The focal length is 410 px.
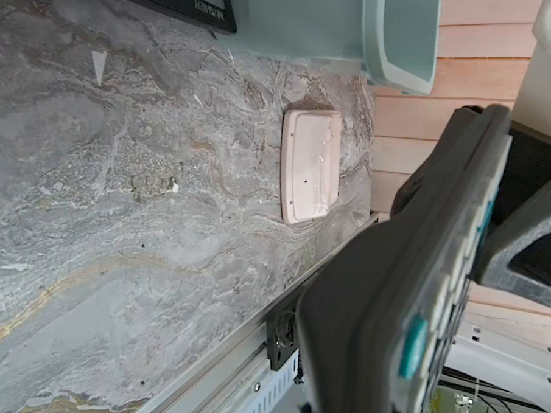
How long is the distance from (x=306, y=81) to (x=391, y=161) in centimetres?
35.8

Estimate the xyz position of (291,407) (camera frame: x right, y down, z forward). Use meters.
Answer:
(0.025, 0.239, 0.530)

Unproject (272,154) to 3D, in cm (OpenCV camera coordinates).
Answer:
(0.0, -4.9, 42.2)

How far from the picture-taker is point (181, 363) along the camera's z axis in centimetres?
34.7

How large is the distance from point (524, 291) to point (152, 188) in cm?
23.7

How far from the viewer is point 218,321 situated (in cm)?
38.1

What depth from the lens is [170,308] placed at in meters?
0.327

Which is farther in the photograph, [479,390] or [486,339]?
[479,390]

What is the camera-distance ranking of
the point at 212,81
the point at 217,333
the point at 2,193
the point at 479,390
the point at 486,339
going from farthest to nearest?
the point at 479,390, the point at 486,339, the point at 217,333, the point at 212,81, the point at 2,193

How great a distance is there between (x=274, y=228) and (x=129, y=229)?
18.4 cm

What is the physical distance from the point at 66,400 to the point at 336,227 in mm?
402

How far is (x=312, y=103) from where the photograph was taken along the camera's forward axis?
1.592ft

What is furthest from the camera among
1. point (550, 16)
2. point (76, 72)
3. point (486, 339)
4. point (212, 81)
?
point (486, 339)

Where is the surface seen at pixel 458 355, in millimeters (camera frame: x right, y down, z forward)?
(208, 159, 438)

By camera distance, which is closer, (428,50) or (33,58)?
(33,58)

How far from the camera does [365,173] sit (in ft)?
2.267

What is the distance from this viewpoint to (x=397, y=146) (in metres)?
0.756

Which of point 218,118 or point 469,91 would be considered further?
point 469,91

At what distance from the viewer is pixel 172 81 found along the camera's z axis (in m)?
0.300

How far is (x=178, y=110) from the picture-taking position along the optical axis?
0.308 meters

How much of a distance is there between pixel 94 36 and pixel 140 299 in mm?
158

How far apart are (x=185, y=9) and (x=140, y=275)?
0.536 ft

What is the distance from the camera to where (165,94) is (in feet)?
0.974
